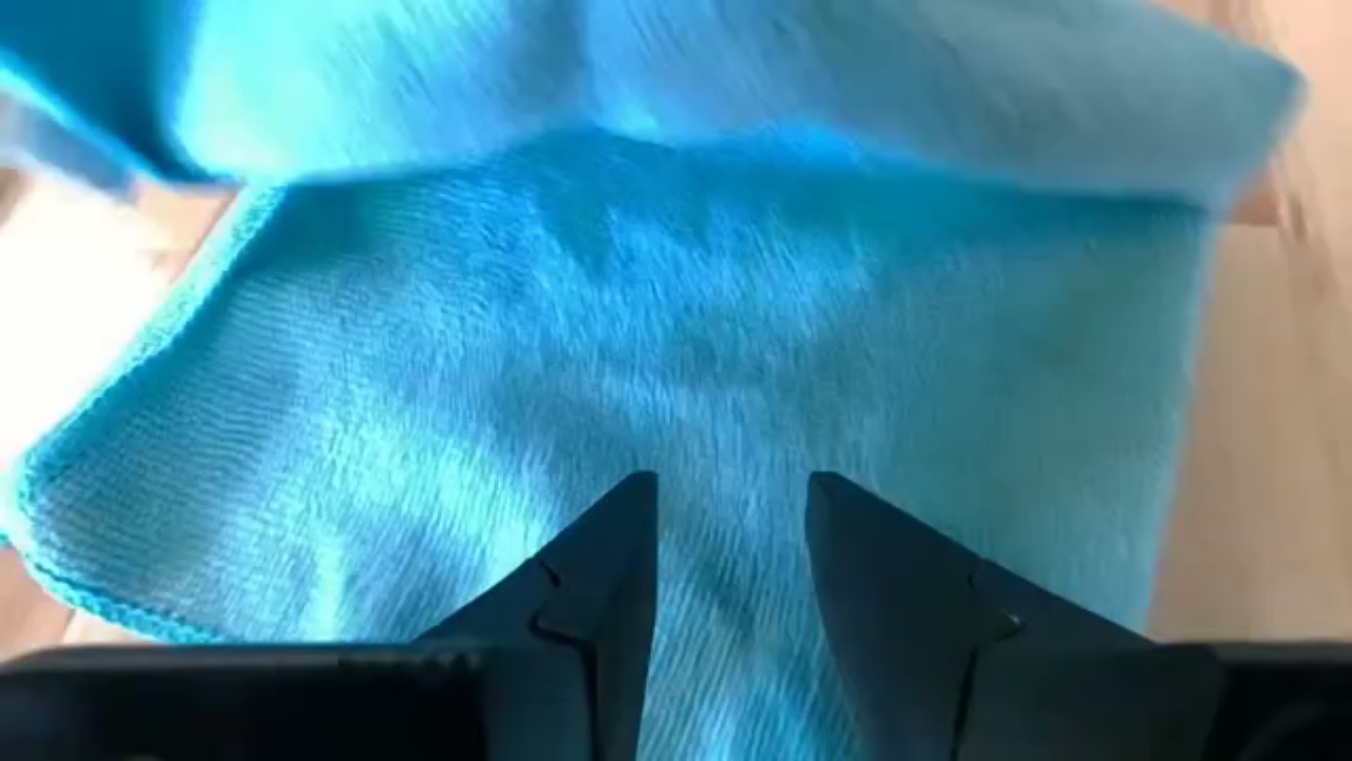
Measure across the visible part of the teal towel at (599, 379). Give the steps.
True size ≈ 20.6 cm
Opposite edges: (108, 379), (1186, 379)
Apparent size = 1186 - 108 = 1078 px
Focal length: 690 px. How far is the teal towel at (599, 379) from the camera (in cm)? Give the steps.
Depth = focal length · true size / apparent size = 690 · 20.6 / 1078 = 13.2 cm
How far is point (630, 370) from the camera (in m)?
0.13
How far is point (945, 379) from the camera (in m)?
0.13
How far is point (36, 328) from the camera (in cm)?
15.2
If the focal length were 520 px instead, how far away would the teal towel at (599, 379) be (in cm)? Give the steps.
Depth = focal length · true size / apparent size = 520 · 20.6 / 1078 = 9.9 cm
